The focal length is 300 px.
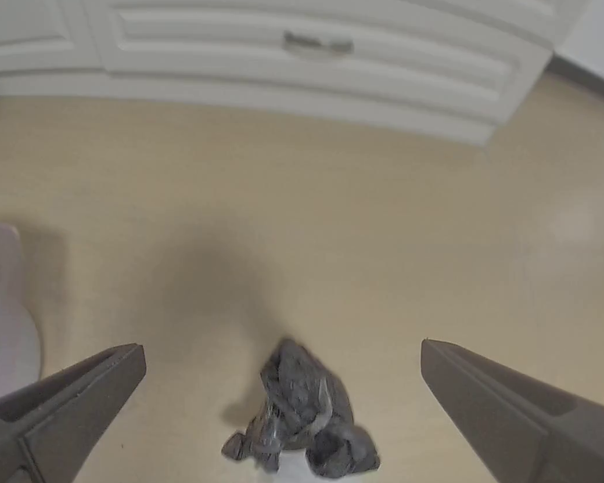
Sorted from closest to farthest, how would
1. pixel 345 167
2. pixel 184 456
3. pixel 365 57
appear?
pixel 184 456
pixel 365 57
pixel 345 167

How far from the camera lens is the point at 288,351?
0.724ft

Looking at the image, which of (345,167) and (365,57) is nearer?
(365,57)

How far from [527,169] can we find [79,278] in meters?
0.890

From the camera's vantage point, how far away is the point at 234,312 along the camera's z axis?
37.1 centimetres

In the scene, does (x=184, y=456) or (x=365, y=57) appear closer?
(x=184, y=456)

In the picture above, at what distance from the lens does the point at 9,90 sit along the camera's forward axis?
0.467 meters

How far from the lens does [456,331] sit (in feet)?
1.313

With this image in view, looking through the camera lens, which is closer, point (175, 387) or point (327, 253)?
point (175, 387)

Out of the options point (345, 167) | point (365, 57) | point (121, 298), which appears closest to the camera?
point (121, 298)

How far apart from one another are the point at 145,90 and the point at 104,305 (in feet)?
1.353

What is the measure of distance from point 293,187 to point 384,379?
30.5 cm

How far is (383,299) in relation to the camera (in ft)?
1.339

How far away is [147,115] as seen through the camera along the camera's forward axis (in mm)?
502

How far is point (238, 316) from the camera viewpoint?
0.370 metres

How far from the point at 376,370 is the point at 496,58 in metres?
0.505

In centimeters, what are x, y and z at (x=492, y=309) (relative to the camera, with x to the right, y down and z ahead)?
(29.0, 10.9, 42.3)

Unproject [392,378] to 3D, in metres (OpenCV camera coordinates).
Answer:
(0.114, 0.172, 0.361)

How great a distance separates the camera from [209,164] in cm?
47.1

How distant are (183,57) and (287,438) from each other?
0.542 meters

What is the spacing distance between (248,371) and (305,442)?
0.151 meters

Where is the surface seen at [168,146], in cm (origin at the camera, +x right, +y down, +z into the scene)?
(-23.4, -16.4, 47.7)

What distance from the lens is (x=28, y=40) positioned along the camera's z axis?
1.175 ft
